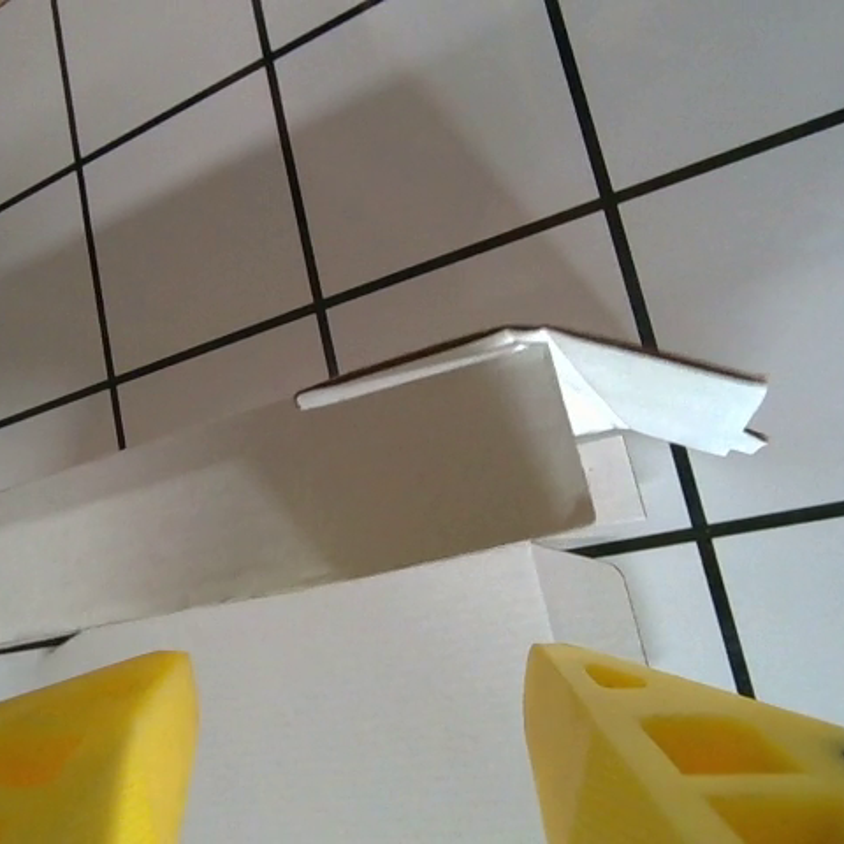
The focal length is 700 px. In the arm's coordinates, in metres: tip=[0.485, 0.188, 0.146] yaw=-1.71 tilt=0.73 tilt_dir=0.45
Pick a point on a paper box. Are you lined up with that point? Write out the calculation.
Paper box: at (243, 514)
Going straight down, the gripper lands at: (546, 588)
Error right in the image ≈ -0.016 m
Error up in the image ≈ 0.023 m
Image right, in the arm's axes = (cos(yaw), sin(yaw)) = (cos(-1.71), sin(-1.71)) = (-0.139, -0.990)
Image up, in the arm's axes = (-sin(yaw), cos(yaw)) = (0.990, -0.139)
Move = error right × image right + error up × image up = -0.016 × (-0.139, -0.990) + 0.023 × (0.990, -0.139) = (0.025, 0.013) m
Goal = tip + move = (0.485, 0.188) + (0.025, 0.013) = (0.510, 0.201) m
Length of the move = √(0.025² + 0.013²) = 0.028 m
Lined up (within 0.02 m)? 0.028 ≥ 0.02, so no
